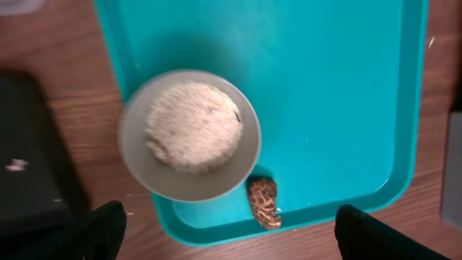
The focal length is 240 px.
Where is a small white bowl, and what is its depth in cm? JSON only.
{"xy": [183, 187], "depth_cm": 23.4}
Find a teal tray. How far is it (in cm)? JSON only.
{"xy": [320, 58], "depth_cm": 24.3}
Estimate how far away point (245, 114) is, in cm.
22.5
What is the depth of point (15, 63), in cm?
21.6
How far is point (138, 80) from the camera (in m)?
0.229
